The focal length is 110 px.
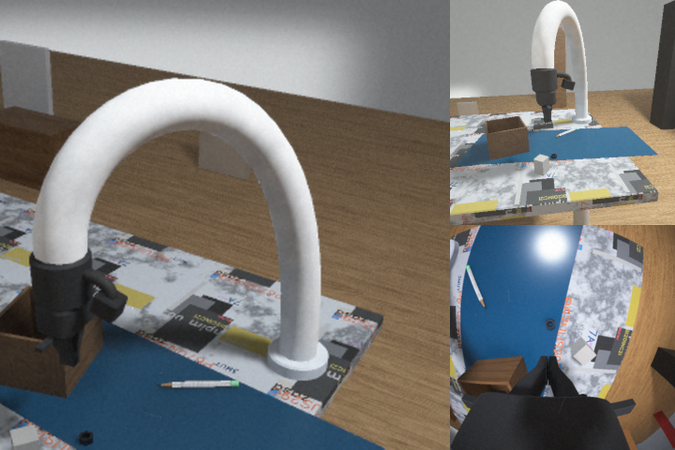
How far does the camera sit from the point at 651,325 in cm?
93.2

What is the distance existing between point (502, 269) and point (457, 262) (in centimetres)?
14.5

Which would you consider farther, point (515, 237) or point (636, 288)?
point (636, 288)

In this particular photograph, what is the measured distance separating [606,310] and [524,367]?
0.195 metres

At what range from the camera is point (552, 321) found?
195 millimetres

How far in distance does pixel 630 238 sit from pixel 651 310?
739mm

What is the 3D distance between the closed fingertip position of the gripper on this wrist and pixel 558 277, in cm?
15.2

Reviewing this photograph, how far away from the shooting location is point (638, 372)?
3.639 ft

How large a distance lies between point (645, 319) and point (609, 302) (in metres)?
1.019

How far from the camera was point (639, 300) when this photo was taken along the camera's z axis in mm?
851

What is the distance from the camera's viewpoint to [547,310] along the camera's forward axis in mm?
197

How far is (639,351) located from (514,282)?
125.8cm

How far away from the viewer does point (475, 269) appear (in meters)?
0.158

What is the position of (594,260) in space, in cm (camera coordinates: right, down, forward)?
(5.9, -14.0, 17.1)

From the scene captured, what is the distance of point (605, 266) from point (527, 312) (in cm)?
16.8

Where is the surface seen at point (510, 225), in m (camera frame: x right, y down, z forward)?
(-0.103, -0.228, 0.134)

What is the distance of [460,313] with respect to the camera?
18.5 centimetres

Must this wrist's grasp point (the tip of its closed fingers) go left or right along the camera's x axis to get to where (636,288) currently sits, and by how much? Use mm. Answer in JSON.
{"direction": "right", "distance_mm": 166}

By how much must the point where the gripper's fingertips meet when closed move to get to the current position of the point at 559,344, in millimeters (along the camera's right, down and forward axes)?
(6, -10, 121)

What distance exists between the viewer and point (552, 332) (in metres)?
0.210

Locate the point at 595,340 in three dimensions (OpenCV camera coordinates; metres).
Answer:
(0.064, 0.005, 0.219)

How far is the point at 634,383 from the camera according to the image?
45.77 inches
